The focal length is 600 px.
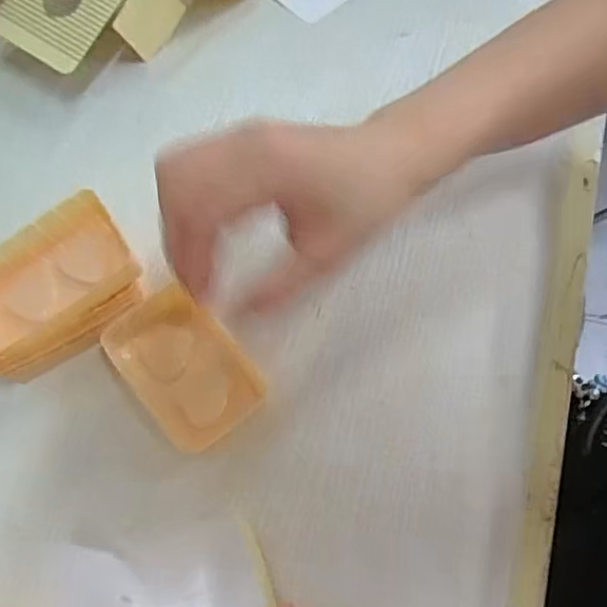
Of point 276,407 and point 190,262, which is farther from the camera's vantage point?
point 276,407

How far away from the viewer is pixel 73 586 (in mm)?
328

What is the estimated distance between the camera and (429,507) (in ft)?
1.102

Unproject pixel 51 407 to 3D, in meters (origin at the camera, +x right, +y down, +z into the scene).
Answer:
(-0.164, 0.069, 0.390)

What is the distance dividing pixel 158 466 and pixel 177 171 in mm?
178

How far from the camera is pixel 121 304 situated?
0.371 metres

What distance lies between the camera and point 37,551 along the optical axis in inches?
13.52

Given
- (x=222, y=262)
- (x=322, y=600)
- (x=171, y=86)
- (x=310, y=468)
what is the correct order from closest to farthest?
1. (x=222, y=262)
2. (x=322, y=600)
3. (x=310, y=468)
4. (x=171, y=86)

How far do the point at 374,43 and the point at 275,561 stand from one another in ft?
1.322

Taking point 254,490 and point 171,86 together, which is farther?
point 171,86

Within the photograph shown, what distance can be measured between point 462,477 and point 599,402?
0.674 feet

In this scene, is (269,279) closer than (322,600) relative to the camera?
Yes

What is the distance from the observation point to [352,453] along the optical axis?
1.157ft

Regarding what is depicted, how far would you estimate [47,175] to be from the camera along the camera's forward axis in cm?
48.0

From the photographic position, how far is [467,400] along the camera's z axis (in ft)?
1.185

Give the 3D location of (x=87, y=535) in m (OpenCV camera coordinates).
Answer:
(-0.126, 0.136, 0.343)

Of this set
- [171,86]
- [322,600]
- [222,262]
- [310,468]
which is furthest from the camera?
[171,86]

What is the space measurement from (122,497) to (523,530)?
0.231 m

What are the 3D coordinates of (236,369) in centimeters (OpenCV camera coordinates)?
(-4.1, 4.2, 36.7)

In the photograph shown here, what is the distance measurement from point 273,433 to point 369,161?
0.168 metres

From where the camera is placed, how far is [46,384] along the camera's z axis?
398mm

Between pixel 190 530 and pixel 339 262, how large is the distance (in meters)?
0.176

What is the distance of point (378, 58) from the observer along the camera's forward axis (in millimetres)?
498
